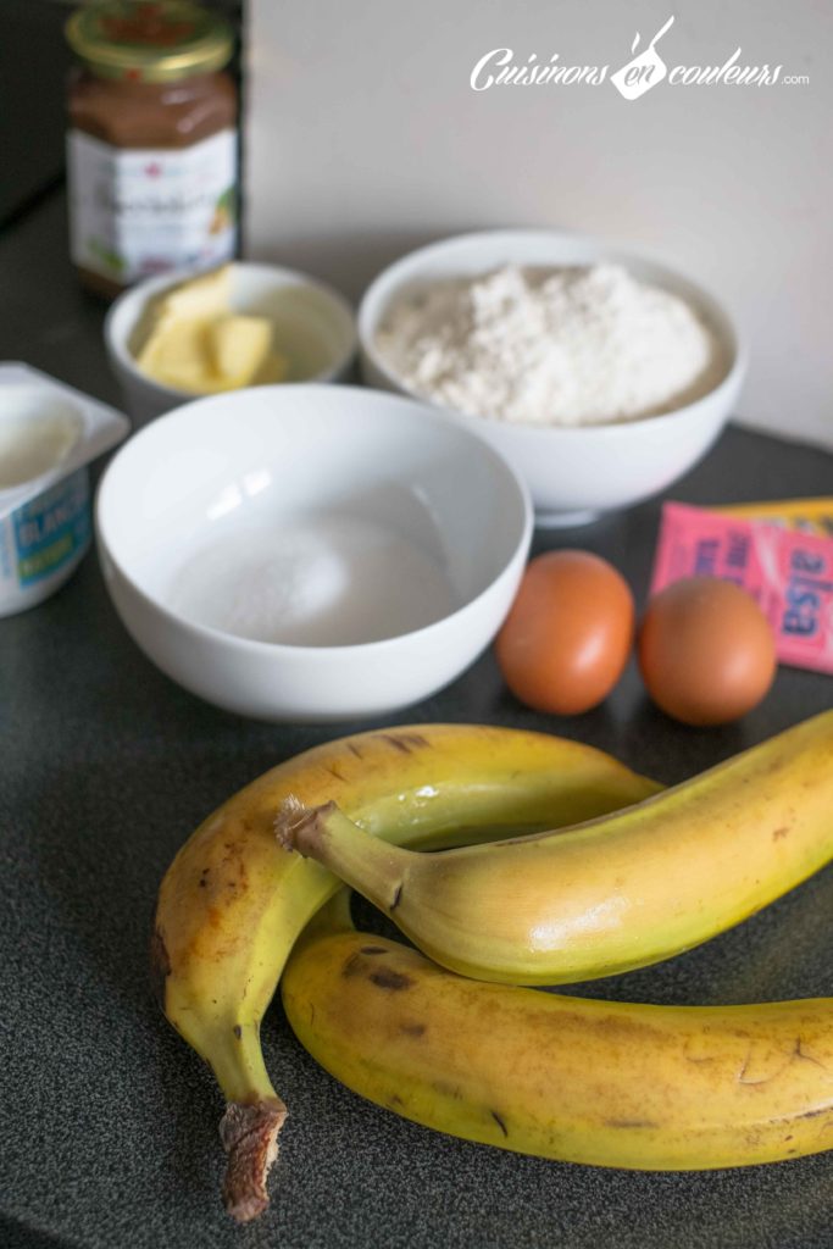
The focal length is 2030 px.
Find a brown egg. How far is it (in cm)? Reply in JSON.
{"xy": [566, 632], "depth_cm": 65.6}
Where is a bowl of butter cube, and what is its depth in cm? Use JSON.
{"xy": [226, 333], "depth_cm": 74.9}
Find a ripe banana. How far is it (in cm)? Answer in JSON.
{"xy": [279, 889], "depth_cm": 57.0}
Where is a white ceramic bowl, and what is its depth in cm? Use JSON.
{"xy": [310, 548], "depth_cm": 69.8}
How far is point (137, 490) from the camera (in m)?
0.68
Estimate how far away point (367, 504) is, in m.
0.73
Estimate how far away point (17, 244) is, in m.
0.89
